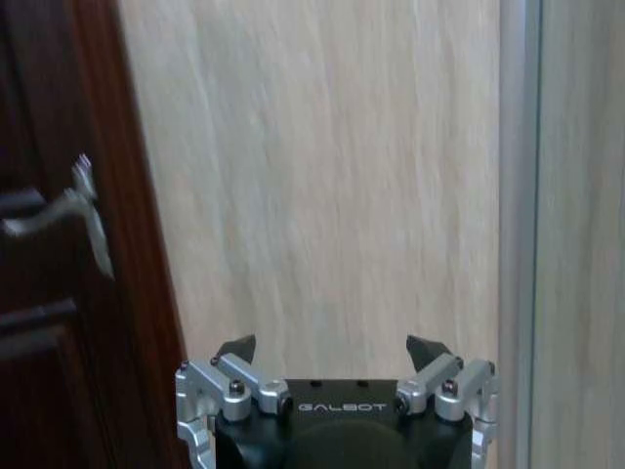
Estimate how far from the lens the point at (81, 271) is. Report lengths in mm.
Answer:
The point at (81, 271) sits about 506 mm away.
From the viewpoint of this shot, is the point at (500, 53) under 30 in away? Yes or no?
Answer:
Yes.
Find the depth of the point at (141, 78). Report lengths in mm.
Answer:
It's roughly 402 mm from the lens.
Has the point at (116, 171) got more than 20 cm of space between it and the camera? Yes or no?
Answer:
Yes.
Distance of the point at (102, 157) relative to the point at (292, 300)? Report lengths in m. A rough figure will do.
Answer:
0.28 m
